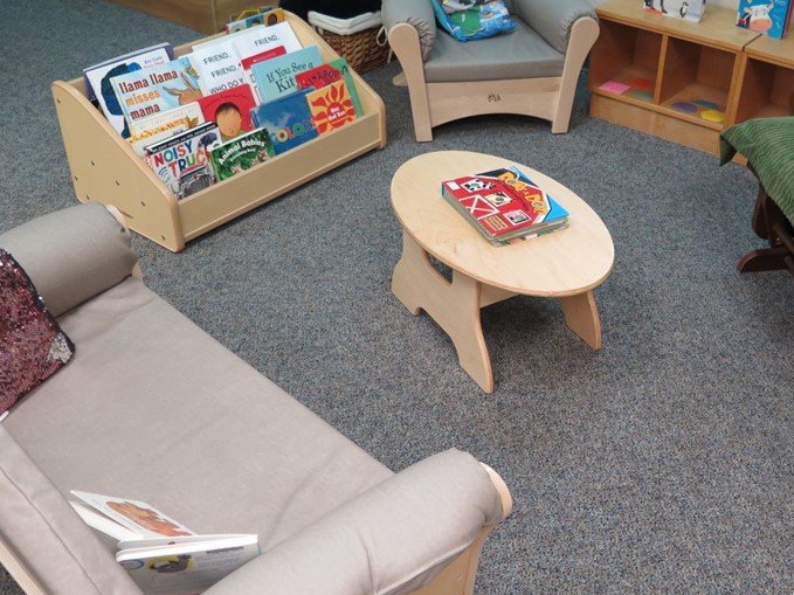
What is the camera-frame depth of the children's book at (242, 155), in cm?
297.7
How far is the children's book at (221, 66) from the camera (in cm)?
301.8
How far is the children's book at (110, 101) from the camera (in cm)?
279.5
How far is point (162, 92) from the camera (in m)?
2.881
